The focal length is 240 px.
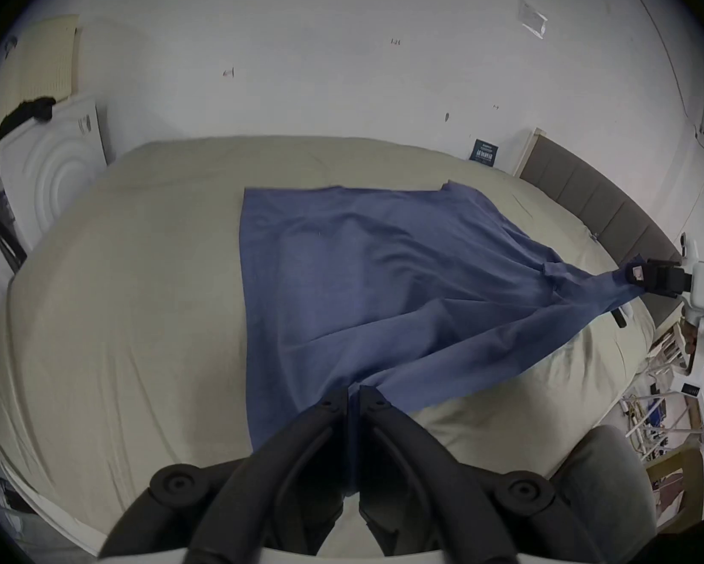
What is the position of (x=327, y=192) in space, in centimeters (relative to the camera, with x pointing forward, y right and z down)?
(46.7, -5.0, -18.1)

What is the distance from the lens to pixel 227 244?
1.089 feet

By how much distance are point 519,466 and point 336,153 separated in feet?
2.693

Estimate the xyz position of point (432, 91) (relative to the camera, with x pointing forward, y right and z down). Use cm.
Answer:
(83.4, 35.7, -86.7)

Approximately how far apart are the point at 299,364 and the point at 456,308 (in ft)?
0.653

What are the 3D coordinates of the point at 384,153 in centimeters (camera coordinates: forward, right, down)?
(77.2, 11.4, -45.4)

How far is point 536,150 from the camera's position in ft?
3.189

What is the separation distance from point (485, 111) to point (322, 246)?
124.0 centimetres

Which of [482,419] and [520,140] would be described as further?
[520,140]

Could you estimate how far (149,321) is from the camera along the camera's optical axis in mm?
226

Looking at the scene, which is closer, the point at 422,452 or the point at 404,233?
the point at 422,452

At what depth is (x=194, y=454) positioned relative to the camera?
0.493 ft

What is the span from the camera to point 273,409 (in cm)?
18.9

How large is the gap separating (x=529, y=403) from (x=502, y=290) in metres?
0.183

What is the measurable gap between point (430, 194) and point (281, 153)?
436 mm

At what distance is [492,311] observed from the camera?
0.288 meters

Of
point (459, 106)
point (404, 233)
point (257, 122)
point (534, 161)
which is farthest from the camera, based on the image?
point (534, 161)

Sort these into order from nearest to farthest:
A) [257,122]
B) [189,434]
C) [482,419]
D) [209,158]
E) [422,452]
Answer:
[422,452] → [189,434] → [482,419] → [209,158] → [257,122]

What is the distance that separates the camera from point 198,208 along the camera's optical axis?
1.259 ft

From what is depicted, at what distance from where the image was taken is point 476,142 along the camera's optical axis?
1049mm

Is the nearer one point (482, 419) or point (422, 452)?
point (422, 452)

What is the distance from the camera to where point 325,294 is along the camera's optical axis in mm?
286

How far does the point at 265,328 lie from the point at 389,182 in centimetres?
48.4
